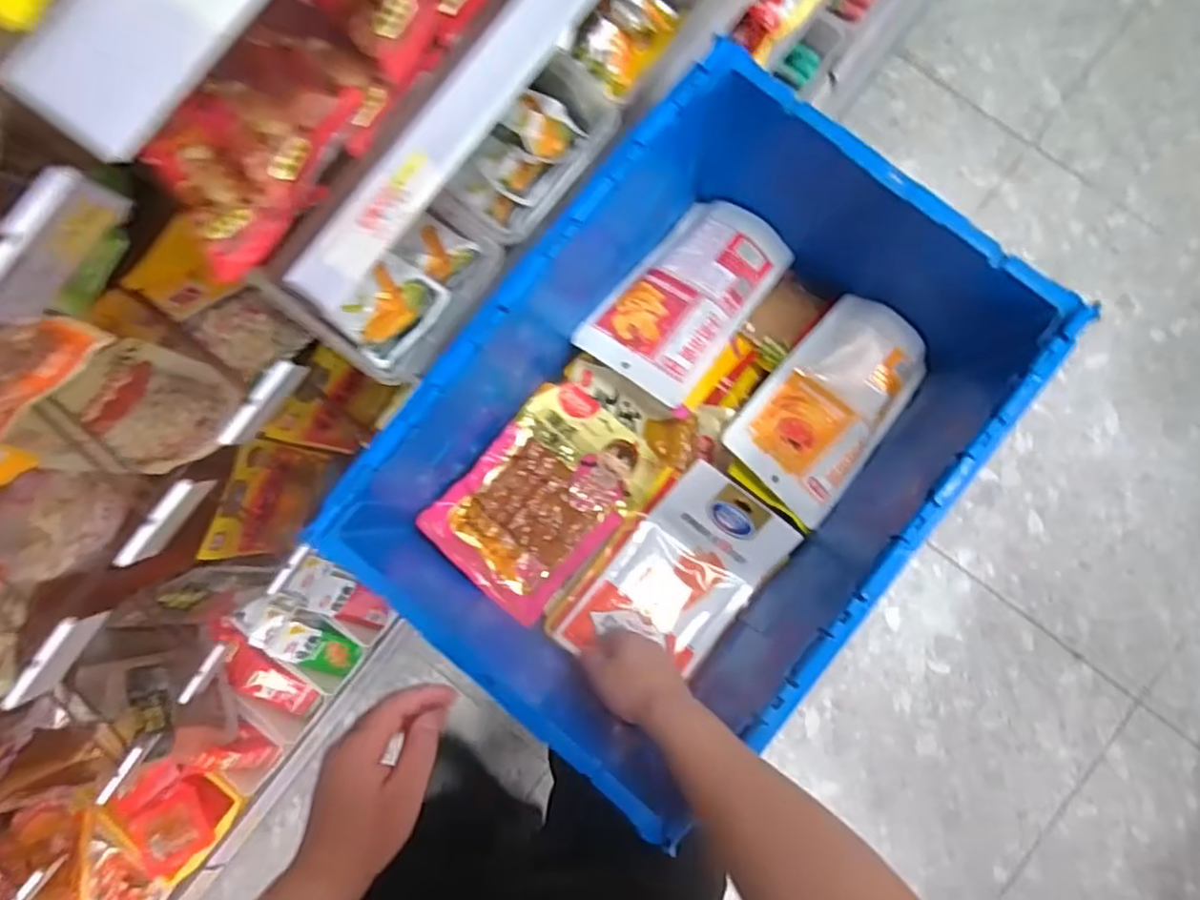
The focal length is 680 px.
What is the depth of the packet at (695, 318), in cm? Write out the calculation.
Endpoints: (749, 211), (624, 376)
Physical size: about 23.6 cm
Size in the image = sqrt((749 - 624)^2 + (376 - 211)^2) = 207 px
Distance from the camera = focal length * physical size / size in the image = 680 * 23.6 / 207 = 77.5 cm
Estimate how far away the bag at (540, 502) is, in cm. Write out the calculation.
Endpoints: (618, 417), (468, 579)
Physical size: about 24.7 cm
Size in the image = sqrt((618 - 468)^2 + (579 - 417)^2) = 221 px
Distance from the camera = focal length * physical size / size in the image = 680 * 24.7 / 221 = 76.0 cm
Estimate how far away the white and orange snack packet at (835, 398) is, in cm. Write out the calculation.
Endpoints: (901, 316), (763, 488)
Physical size: about 24.2 cm
Size in the image = sqrt((901 - 763)^2 + (488 - 316)^2) = 221 px
Distance from the camera = focal length * physical size / size in the image = 680 * 24.2 / 221 = 74.5 cm
